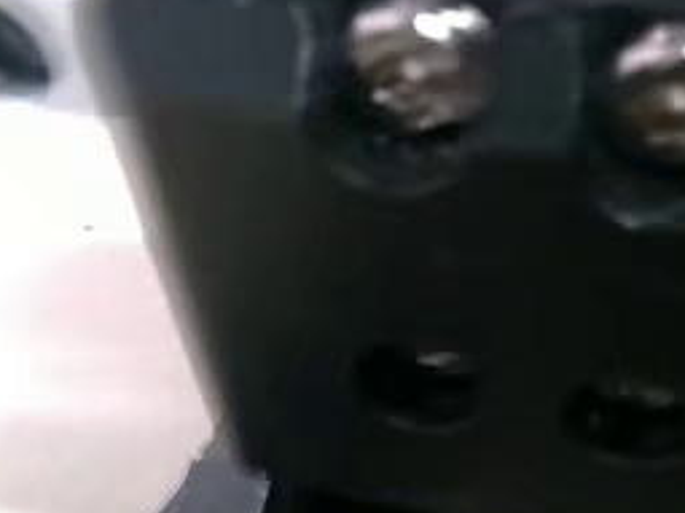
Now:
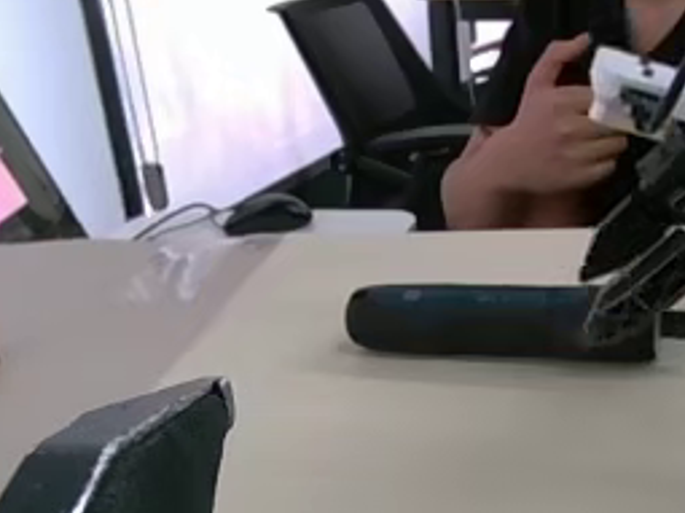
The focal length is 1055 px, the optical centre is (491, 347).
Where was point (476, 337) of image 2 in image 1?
out of view
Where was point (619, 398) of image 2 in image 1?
out of view
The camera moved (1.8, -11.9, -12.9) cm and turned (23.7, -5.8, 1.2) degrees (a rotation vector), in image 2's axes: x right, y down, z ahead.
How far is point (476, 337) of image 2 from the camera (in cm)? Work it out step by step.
Match in image 1: out of view, so can't triangulate
Depth ≈ 55.9 cm
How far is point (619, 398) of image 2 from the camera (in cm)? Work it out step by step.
Match in image 1: out of view, so can't triangulate
Depth ≈ 51.2 cm
